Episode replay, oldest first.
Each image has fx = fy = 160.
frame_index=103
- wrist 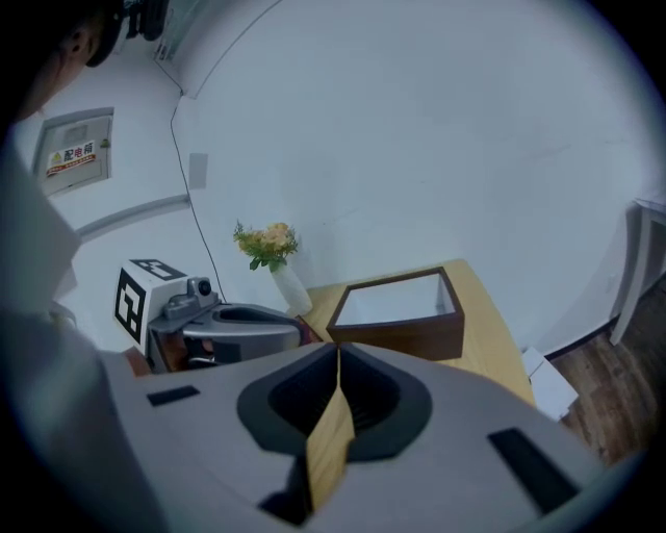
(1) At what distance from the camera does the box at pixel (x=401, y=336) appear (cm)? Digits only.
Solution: 19.4
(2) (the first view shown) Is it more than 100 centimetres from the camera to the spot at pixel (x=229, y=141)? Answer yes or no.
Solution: No
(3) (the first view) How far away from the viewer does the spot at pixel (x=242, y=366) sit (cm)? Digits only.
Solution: 5.9
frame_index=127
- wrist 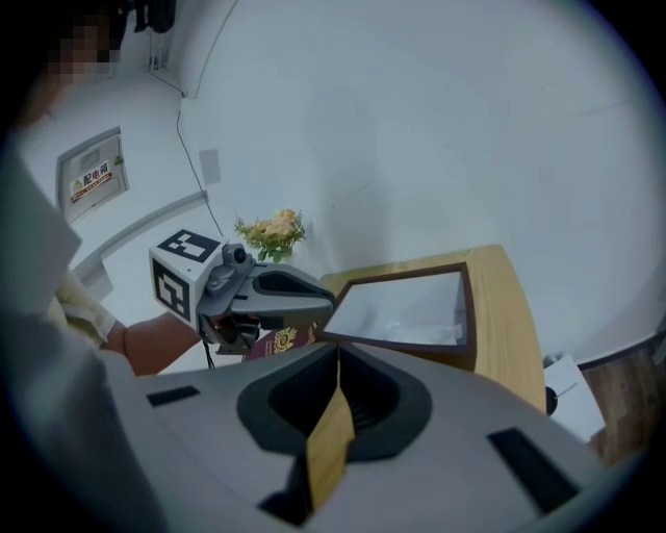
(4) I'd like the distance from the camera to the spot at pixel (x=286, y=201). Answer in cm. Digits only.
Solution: 54.2
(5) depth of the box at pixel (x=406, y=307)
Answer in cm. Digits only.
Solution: 24.7
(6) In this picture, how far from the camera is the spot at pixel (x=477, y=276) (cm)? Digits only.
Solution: 23.7
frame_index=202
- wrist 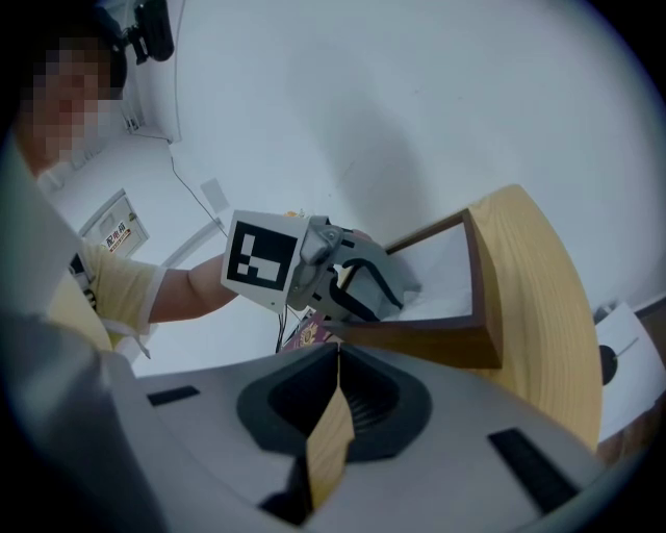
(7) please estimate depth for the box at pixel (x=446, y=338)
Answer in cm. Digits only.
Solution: 8.7
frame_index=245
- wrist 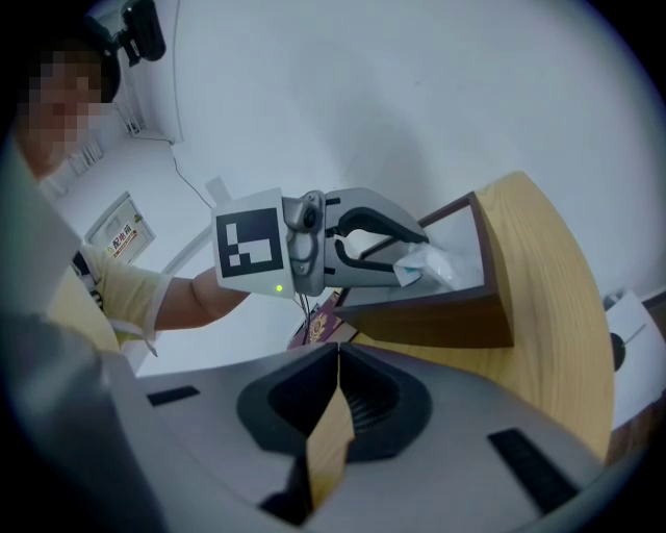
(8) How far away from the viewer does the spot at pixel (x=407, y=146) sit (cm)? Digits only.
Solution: 25.8
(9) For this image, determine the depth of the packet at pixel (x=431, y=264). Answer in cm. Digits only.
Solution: 12.5
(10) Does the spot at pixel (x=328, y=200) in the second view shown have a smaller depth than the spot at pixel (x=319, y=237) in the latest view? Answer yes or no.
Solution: No
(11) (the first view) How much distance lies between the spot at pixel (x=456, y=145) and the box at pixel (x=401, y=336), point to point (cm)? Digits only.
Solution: 45.6
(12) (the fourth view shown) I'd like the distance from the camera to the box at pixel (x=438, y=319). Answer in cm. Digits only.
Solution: 10.9
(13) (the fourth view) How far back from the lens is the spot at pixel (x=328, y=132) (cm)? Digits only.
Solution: 31.8
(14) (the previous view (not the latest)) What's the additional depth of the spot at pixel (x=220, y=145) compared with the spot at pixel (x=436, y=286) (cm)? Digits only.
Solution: 31.7
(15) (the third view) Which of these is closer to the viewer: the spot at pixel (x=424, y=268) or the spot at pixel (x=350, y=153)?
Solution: spot at pixel (x=424, y=268)
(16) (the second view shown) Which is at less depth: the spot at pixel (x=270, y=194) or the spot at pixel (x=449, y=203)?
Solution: spot at pixel (x=449, y=203)
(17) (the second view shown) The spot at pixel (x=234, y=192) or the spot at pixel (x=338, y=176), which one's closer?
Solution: spot at pixel (x=338, y=176)
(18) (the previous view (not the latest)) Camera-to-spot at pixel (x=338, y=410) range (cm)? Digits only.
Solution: 18.9
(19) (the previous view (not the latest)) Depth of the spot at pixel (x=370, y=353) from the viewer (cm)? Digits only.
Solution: 8.4
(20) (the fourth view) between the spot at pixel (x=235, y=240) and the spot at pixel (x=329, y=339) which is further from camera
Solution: spot at pixel (x=329, y=339)
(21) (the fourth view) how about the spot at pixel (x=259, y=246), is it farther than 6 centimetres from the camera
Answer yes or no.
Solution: Yes
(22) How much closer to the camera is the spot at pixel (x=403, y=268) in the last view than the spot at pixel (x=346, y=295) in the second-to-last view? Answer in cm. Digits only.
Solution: 5.2
